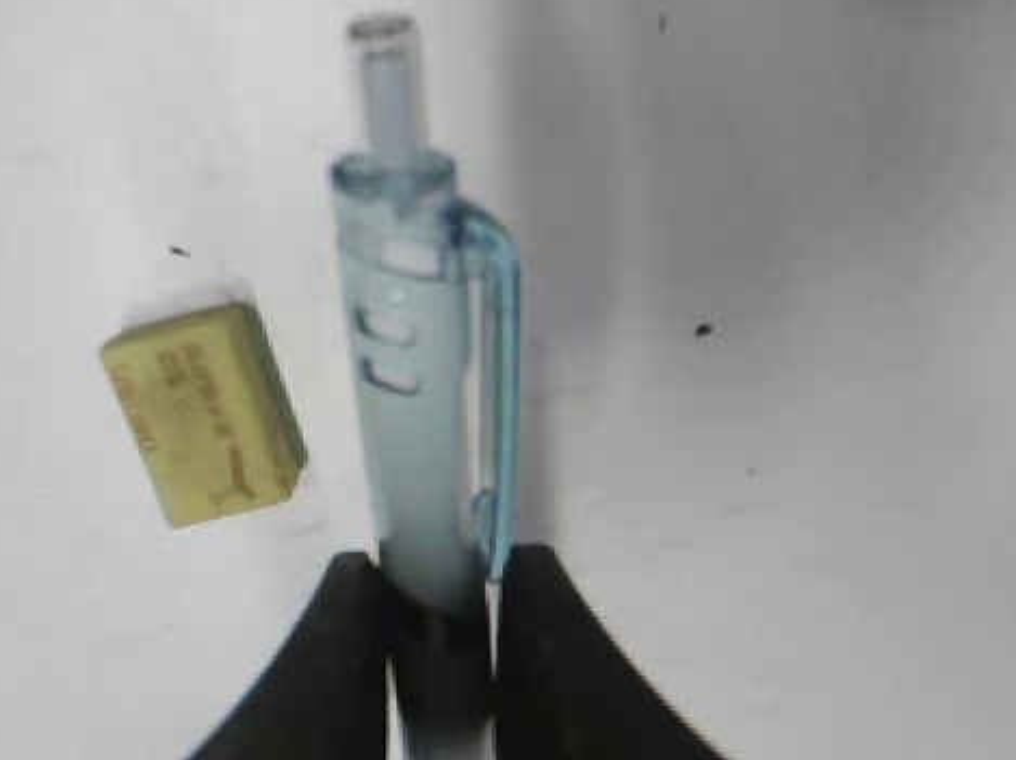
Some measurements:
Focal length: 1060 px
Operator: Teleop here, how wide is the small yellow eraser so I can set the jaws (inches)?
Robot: The physical width of the small yellow eraser comes out to 1.0 inches.
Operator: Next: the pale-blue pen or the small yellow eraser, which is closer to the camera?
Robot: Measured from the camera, the closer of the pale-blue pen and the small yellow eraser is the pale-blue pen.
